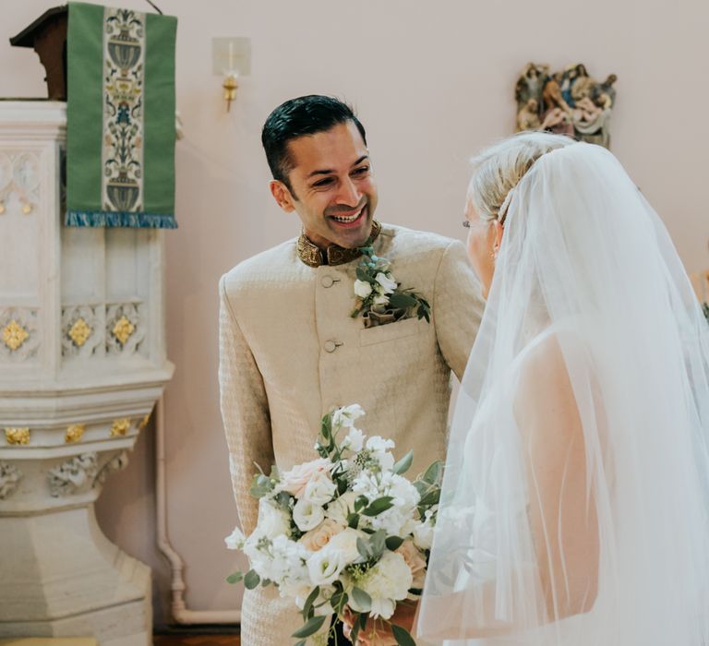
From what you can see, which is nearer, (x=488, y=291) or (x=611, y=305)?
(x=611, y=305)

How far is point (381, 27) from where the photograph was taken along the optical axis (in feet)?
14.9

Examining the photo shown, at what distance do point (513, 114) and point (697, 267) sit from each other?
116cm

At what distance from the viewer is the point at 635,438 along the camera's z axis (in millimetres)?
1565

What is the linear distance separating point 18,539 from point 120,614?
526 mm

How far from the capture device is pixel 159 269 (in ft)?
13.0

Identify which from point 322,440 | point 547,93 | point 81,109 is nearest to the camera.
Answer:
point 322,440

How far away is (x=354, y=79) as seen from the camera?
4535 millimetres

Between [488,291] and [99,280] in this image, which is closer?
[488,291]

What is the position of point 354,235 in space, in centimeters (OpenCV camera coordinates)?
(0, -21, 233)

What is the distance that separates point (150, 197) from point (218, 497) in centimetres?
154

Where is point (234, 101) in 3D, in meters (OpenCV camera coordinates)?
(-0.55, -1.02, 4.48)

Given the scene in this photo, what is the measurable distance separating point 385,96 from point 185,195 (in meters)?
1.04

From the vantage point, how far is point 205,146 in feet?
14.8

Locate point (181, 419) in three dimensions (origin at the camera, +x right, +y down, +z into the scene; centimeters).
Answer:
(-81, 45, 458)

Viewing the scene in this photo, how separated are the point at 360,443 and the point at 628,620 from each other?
56 cm

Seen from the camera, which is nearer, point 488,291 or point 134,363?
point 488,291

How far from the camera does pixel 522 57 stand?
460 centimetres

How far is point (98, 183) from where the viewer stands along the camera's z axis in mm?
3732

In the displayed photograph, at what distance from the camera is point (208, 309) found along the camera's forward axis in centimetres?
456

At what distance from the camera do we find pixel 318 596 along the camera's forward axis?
1674 mm

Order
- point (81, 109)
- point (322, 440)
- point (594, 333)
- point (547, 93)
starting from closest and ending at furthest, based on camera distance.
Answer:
point (594, 333) < point (322, 440) < point (81, 109) < point (547, 93)

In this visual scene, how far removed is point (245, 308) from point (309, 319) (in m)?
0.17
